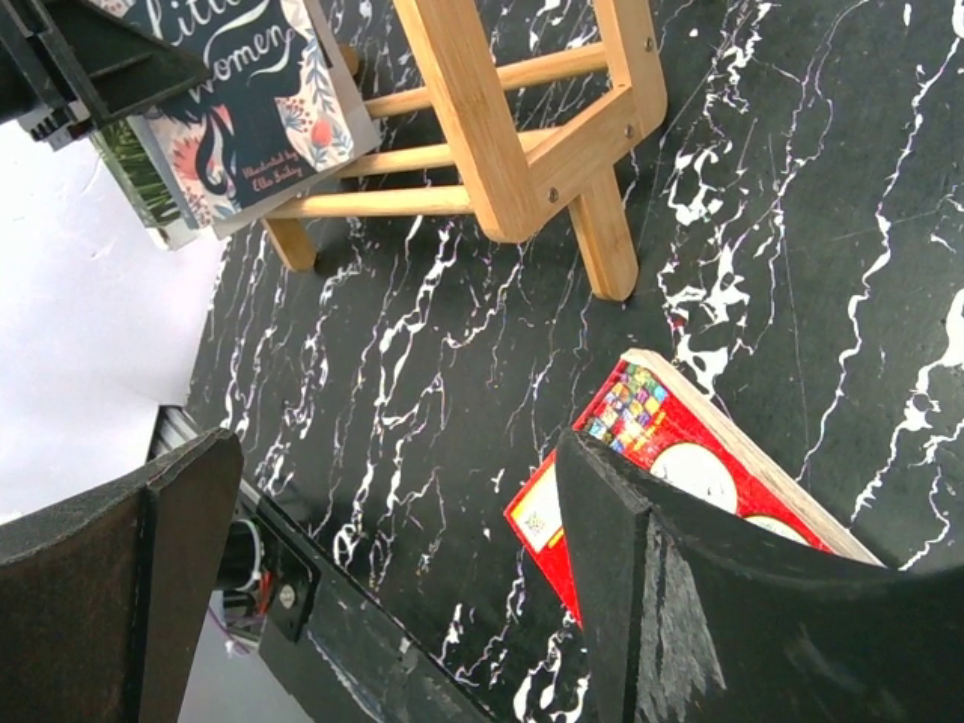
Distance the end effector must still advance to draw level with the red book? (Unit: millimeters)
105
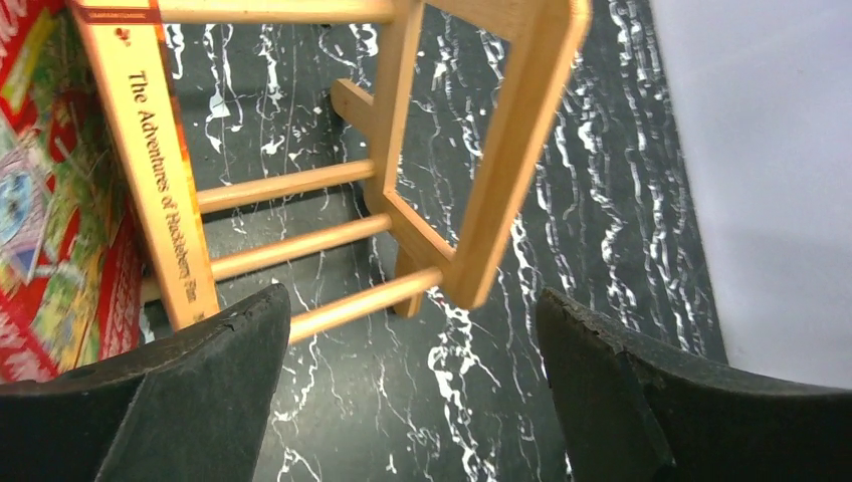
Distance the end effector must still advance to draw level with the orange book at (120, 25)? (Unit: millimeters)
40
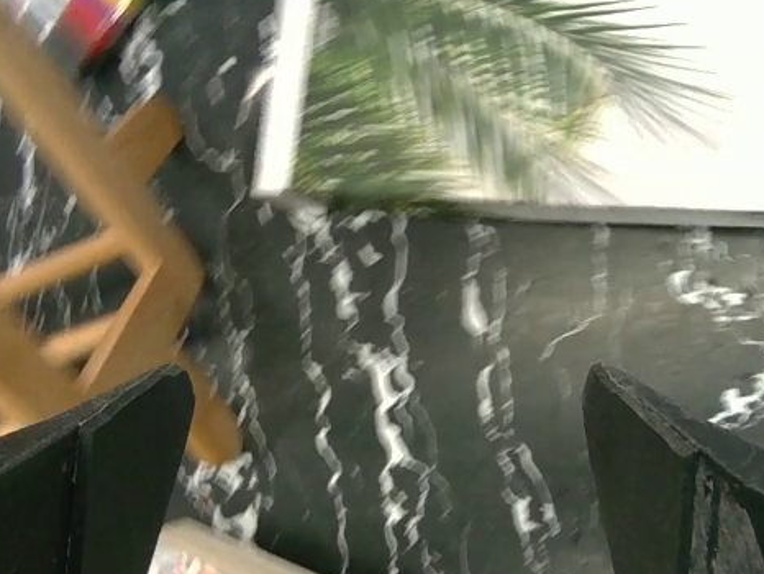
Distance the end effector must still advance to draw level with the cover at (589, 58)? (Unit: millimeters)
194
